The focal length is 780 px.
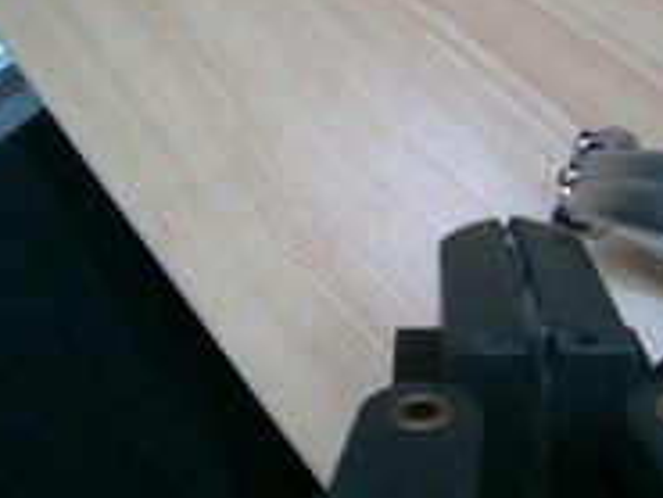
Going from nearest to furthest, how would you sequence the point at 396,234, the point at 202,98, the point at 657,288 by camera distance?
the point at 657,288
the point at 396,234
the point at 202,98

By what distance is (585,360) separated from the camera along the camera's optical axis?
74 mm

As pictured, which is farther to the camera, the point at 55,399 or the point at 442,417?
the point at 55,399

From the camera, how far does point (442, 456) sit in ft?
0.211

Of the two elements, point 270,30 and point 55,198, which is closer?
point 270,30

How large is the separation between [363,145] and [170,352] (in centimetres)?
9.8

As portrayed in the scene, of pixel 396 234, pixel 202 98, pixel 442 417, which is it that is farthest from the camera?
pixel 202 98

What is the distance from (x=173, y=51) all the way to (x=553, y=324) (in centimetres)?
15.5

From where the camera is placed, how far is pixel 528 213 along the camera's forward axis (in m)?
0.159

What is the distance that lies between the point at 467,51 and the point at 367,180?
42 mm

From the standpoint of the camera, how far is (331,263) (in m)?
0.166

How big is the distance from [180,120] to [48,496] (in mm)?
115

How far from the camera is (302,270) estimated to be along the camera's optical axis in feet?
0.548

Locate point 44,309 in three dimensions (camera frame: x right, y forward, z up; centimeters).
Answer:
(-8.9, 26.0, -1.9)

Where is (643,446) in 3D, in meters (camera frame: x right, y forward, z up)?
(0.026, 0.063, -0.017)

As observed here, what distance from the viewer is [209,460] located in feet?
0.733

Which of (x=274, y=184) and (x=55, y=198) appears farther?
(x=55, y=198)

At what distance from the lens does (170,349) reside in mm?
239

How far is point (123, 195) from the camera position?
190mm

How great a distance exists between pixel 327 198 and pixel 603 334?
103 millimetres

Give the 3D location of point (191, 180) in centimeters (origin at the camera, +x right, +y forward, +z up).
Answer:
(-3.1, 18.6, 1.6)

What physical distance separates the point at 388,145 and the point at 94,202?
129 millimetres

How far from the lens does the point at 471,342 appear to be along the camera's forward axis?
0.260 ft
